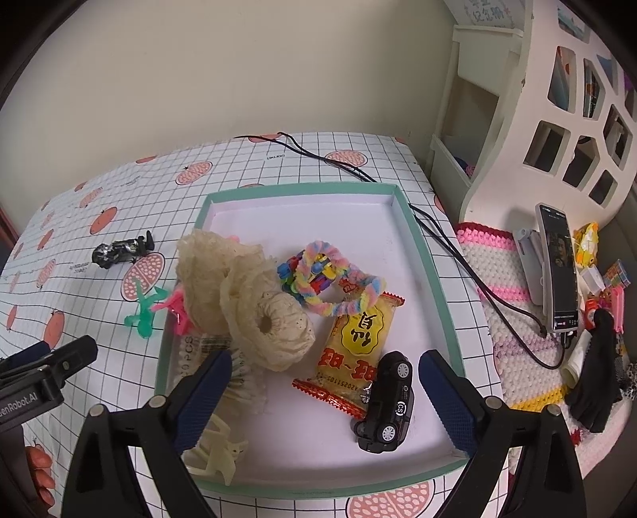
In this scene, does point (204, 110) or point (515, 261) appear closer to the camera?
point (515, 261)

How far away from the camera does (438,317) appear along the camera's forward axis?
18.6 cm

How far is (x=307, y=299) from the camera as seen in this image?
17.6 cm

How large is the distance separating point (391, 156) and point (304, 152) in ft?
0.474

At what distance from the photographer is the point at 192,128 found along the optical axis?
15.82 inches

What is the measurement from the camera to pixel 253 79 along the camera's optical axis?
33.7cm

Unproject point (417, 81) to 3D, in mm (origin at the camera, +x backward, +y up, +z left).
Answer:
(-335, 391, -185)

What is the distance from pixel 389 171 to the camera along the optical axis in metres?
0.332

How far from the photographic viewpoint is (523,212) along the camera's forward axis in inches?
9.82

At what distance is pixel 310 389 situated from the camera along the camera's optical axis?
0.504 feet

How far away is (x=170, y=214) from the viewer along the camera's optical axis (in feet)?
0.931

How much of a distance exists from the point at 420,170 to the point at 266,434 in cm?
39.8

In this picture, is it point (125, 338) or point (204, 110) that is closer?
point (125, 338)

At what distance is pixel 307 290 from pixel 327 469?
0.436ft

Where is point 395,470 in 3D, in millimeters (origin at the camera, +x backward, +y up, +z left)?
(-132, -137, -52)

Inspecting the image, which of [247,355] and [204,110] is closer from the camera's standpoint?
[247,355]

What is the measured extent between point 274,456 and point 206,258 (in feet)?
0.481
